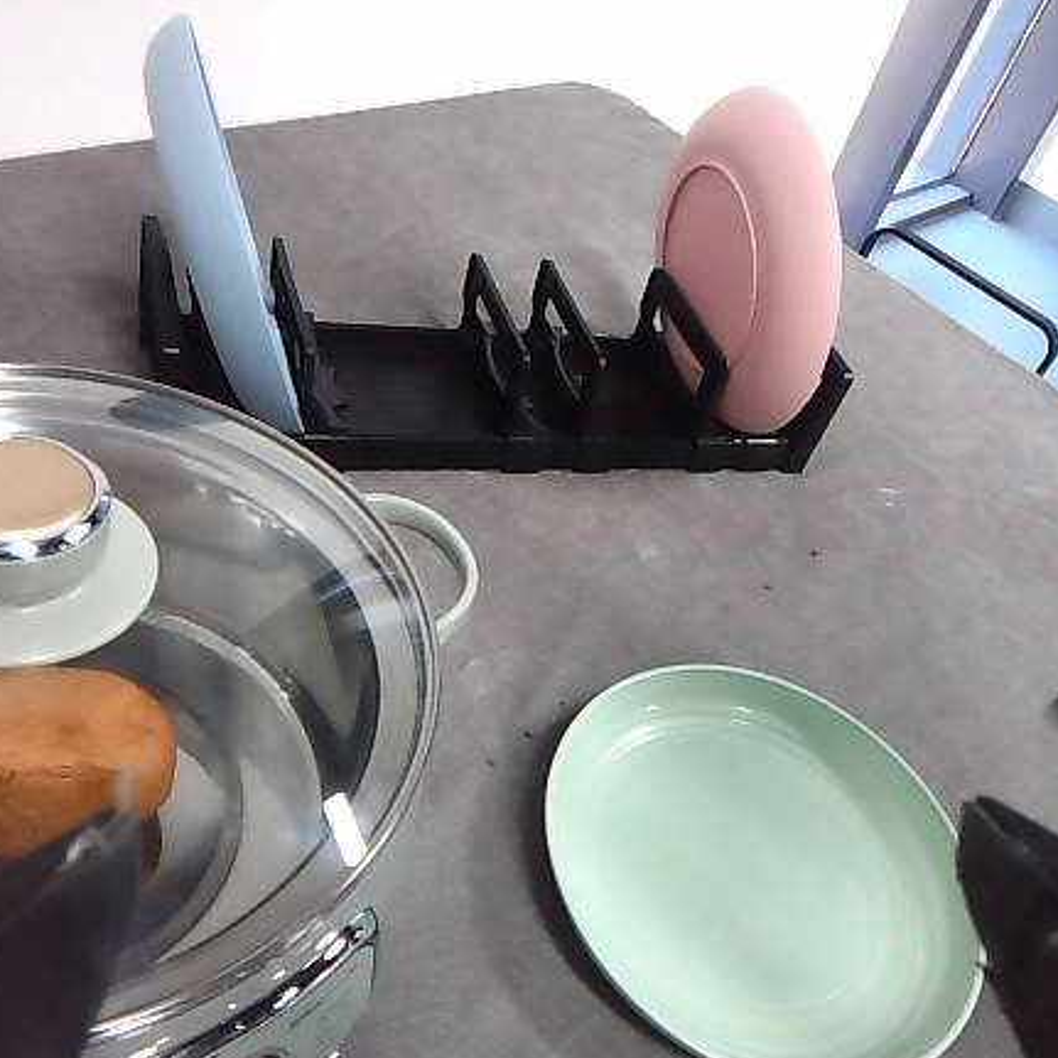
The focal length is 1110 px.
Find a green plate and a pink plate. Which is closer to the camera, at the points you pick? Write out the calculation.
Green plate: at (754, 855), depth: about 51.0 cm
Pink plate: at (747, 217), depth: about 61.2 cm
Compare the depths: 51.0 < 61.2
Closer to the camera: green plate
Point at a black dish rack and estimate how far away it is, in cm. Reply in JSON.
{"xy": [479, 393], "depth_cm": 69.4}
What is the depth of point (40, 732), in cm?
34.3
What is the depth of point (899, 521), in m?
0.735
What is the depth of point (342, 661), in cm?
40.2
